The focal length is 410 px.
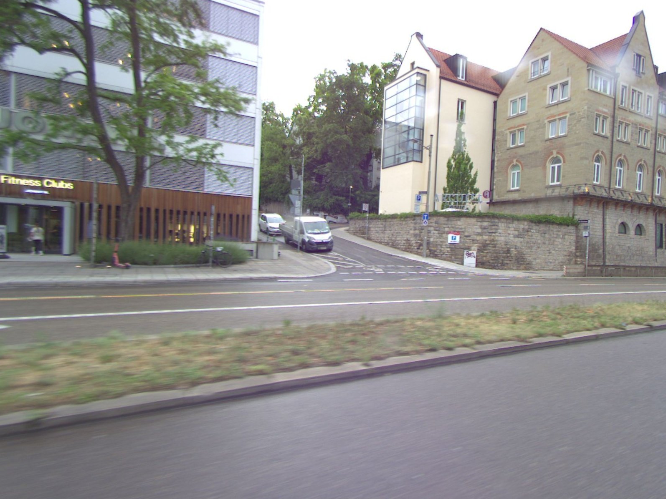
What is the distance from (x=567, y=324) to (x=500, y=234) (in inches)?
897

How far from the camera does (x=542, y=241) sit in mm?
30651

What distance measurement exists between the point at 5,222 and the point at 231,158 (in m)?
12.6

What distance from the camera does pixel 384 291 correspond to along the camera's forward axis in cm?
1320

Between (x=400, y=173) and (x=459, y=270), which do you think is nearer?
(x=459, y=270)

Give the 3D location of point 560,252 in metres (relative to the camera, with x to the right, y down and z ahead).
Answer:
(18.03, 0.22, 31.59)

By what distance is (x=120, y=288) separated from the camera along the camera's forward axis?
12489 mm

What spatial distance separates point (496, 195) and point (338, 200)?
1979 centimetres

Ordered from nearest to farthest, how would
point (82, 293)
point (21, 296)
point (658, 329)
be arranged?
point (658, 329), point (21, 296), point (82, 293)

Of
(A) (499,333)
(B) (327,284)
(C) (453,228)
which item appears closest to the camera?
(A) (499,333)

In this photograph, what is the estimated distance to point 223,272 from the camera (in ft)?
56.5

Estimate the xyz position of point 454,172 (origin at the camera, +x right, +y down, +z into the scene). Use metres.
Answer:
(10.14, -6.19, 33.60)

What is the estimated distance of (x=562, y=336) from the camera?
6717 mm

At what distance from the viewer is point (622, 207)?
34.9 metres

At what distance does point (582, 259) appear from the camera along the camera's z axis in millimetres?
32371

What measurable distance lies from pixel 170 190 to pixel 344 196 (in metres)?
30.1

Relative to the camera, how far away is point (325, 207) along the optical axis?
173 ft

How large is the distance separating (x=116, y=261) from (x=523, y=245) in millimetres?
26066

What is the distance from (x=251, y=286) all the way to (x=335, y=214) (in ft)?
129

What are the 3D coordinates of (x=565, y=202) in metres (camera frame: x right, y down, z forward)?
(19.25, -3.74, 32.98)

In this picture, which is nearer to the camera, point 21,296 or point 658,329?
point 658,329

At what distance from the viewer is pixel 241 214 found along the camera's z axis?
29.3 meters

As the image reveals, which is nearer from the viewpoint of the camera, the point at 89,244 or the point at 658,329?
the point at 658,329
